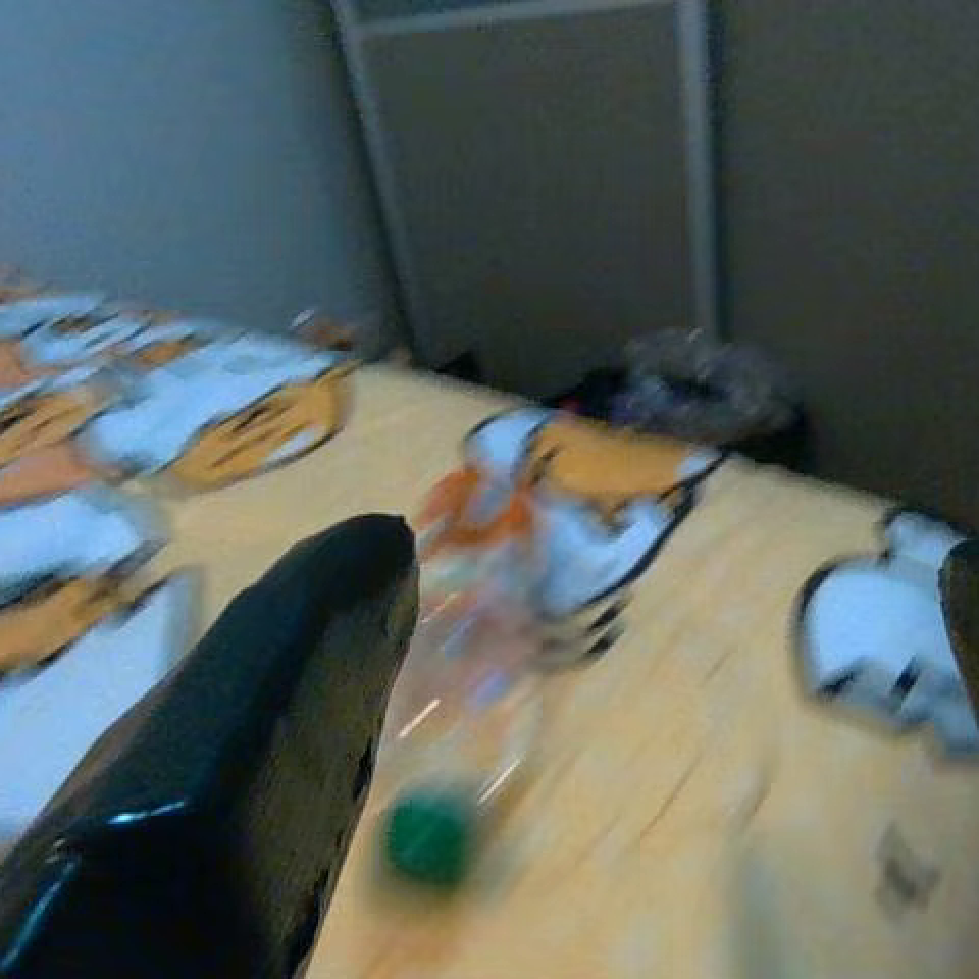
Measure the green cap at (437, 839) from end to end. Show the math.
Real size: about 2.5 cm
Opposite edges: (382, 832), (471, 844)
Size in the image = sqrt((471 - 382)^2 + (844 - 832)^2) = 90 px
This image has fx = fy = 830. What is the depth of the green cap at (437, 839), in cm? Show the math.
Distance from the camera = focal length * real size / size in the image = 830 * 2.5 / 90 = 23.1 cm
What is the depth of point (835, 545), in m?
0.362
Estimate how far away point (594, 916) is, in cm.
22.6
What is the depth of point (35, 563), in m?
0.355
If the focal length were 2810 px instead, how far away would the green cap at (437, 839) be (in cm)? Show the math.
Distance from the camera = focal length * real size / size in the image = 2810 * 2.5 / 90 = 78.1 cm
